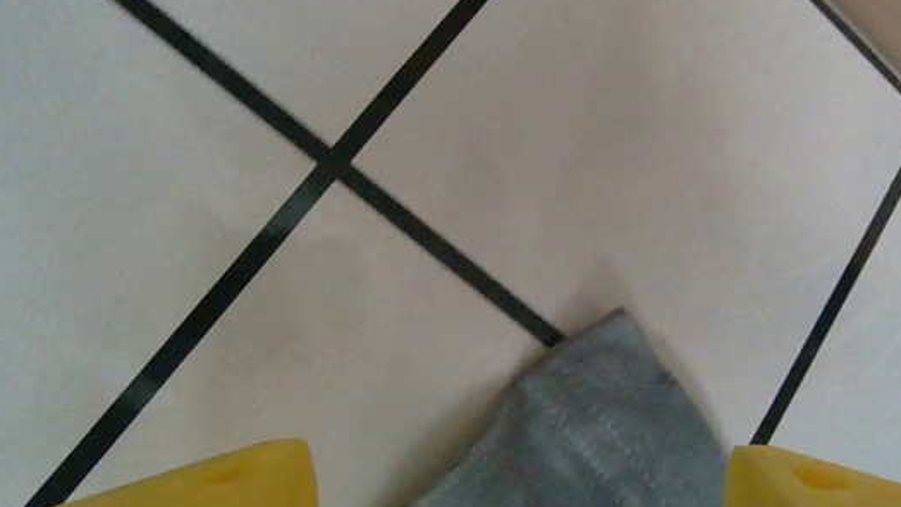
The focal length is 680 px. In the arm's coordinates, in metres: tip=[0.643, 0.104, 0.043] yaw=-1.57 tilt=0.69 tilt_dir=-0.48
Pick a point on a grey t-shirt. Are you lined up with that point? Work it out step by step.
Grey t-shirt: at (566, 502)
Where the gripper would land if lowered vertically: (465, 445)
Offset right in the picture ≈ 0.019 m
Offset up in the picture ≈ -0.011 m
Picture right, in the arm's axes = (cos(yaw), sin(yaw)) = (cos(-1.57), sin(-1.57)) = (0.001, -1.000)
Picture up, in the arm's axes = (-sin(yaw), cos(yaw)) = (1.000, 0.001)
Move = offset right * picture right + offset up * picture up = 0.019 * (0.001, -1.000) + (-0.011) * (1.000, 0.001) = (-0.011, -0.019) m
Goal = tip + move = (0.643, 0.104) + (-0.011, -0.019) = (0.632, 0.085) m
Length of the move = sqrt((-0.011)^2 + (-0.019)^2) = 0.022 m
Lined up (within 0.02 m)? 0.022 >= 0.02, so no
